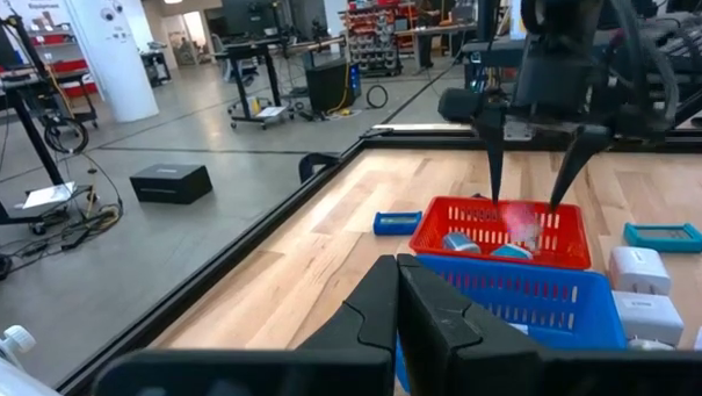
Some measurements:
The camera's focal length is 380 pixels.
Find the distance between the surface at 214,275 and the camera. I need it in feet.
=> approx. 1.5 feet
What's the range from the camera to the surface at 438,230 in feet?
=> approx. 1.4 feet
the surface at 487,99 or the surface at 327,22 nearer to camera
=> the surface at 487,99
